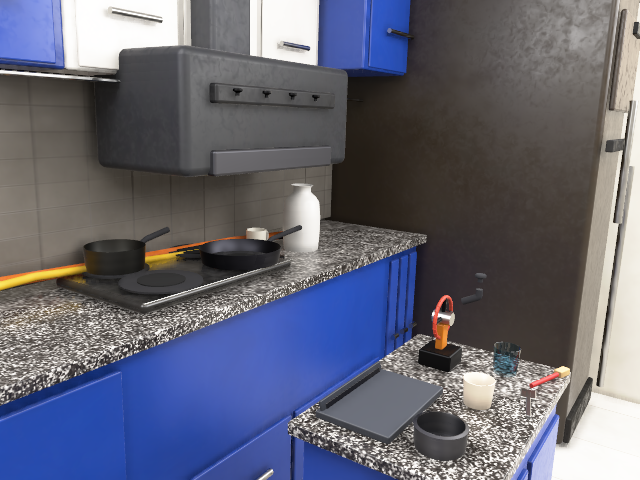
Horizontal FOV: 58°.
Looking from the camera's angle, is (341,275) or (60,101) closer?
(60,101)

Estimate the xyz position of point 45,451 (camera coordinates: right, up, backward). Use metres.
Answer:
(-0.636, -0.490, -1.336)

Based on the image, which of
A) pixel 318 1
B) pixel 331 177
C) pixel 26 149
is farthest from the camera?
pixel 331 177

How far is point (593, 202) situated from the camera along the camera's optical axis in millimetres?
2478

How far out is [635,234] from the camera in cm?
303.9

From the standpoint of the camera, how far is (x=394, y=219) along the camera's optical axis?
9.880ft

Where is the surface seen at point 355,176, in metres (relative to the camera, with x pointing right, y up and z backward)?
(0.191, 0.342, -3.104)

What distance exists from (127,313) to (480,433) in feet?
3.33

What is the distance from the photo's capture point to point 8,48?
150.4 cm

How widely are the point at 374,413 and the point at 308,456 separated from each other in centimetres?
17.2

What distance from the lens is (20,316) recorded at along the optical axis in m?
1.61

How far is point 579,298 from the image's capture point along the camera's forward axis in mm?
2563

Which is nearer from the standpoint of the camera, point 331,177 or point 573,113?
point 573,113

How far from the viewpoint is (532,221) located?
2615 millimetres

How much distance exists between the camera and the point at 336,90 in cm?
227.8

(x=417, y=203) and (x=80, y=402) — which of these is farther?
(x=417, y=203)

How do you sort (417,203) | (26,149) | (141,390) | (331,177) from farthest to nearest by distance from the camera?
(331,177), (417,203), (26,149), (141,390)

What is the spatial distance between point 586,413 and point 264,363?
1958mm

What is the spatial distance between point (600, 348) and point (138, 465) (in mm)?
2635

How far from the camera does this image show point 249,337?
6.341ft

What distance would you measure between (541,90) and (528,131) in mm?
181

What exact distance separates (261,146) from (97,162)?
1.852 ft

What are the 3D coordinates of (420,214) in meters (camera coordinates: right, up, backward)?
(0.510, 0.129, -2.923)
